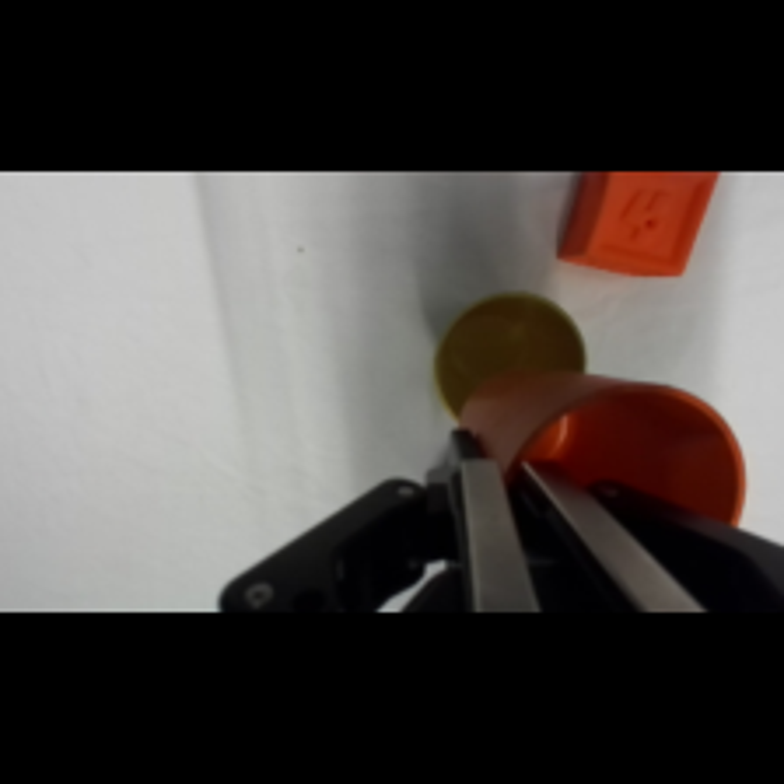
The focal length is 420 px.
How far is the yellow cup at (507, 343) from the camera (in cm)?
21.1
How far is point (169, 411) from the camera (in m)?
0.329
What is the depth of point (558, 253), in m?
0.278
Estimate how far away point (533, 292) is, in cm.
28.6
